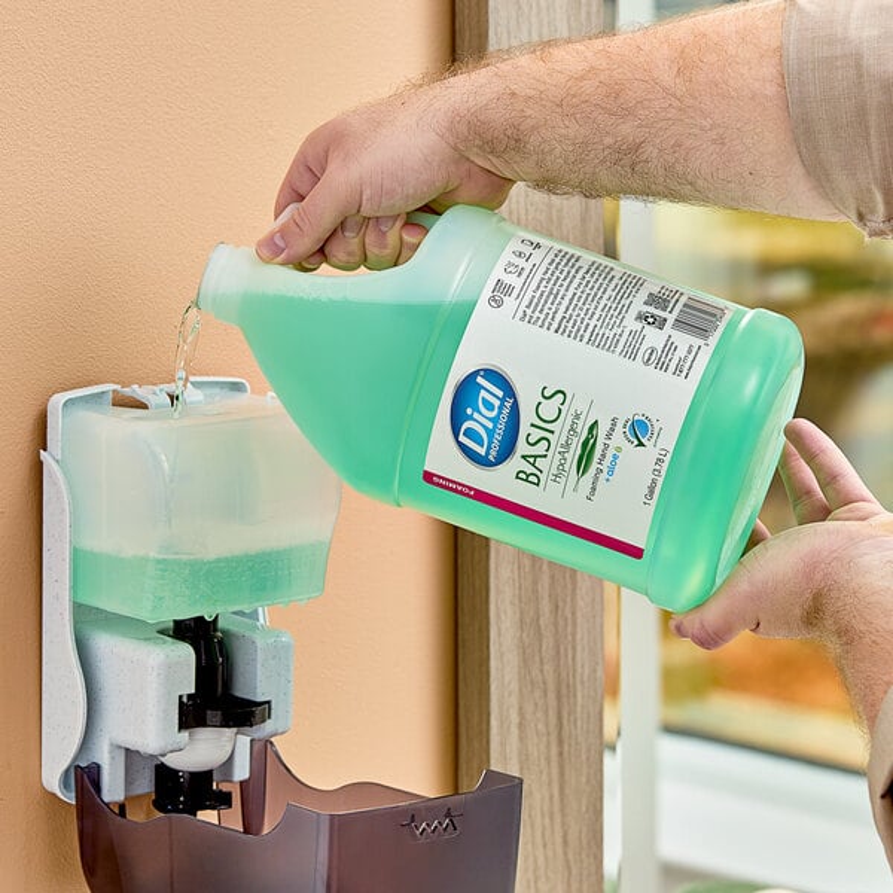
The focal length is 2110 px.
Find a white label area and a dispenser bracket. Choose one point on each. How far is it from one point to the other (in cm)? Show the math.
White label area: pixel (572, 393), depth ≈ 103.4 cm
Dispenser bracket: pixel (130, 654), depth ≈ 109.7 cm
Offset in the image plane ≈ 26.2 cm
Depth offset = 109.7 - 103.4 = 6.3 cm
Straight-line distance = sqrt(offset in the image plane^2 + depth offset^2) = sqrt(26.2^2 + 6.3^2) = 26.9 cm
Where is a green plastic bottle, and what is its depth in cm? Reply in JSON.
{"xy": [533, 398], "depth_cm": 103.7}
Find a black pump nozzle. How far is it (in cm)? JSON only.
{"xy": [204, 716], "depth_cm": 110.7}
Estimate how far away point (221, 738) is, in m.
1.126
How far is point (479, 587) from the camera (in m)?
1.368
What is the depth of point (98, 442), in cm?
109.3
